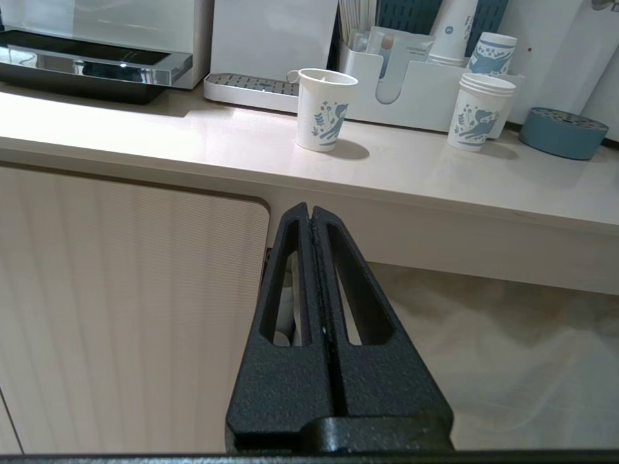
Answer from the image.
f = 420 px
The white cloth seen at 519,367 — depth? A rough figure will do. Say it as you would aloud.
eighty centimetres
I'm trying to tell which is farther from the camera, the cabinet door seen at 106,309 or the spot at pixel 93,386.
the spot at pixel 93,386
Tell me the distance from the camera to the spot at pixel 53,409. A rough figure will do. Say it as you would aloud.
seventy centimetres
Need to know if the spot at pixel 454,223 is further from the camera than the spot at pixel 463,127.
no
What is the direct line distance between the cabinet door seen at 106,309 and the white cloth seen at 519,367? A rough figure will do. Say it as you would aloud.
seventy-one centimetres
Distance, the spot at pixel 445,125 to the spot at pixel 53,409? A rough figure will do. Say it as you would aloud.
eighty-two centimetres
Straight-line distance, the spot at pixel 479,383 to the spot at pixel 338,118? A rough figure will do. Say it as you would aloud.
fifty-seven centimetres
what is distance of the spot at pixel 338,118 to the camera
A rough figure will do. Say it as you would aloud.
fifty-three centimetres
